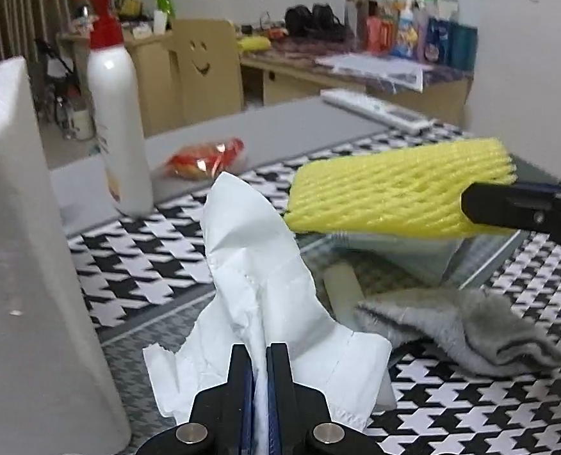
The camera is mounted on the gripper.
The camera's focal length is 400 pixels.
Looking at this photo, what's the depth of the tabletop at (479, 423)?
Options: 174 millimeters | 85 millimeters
174 millimeters
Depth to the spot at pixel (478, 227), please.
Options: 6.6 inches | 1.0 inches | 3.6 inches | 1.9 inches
6.6 inches
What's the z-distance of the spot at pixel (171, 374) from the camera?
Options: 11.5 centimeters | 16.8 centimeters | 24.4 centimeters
11.5 centimeters
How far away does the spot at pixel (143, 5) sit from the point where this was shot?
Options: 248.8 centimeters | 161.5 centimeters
248.8 centimeters
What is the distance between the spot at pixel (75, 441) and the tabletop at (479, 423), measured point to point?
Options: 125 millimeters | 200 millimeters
200 millimeters
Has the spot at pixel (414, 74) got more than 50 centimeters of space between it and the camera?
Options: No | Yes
Yes
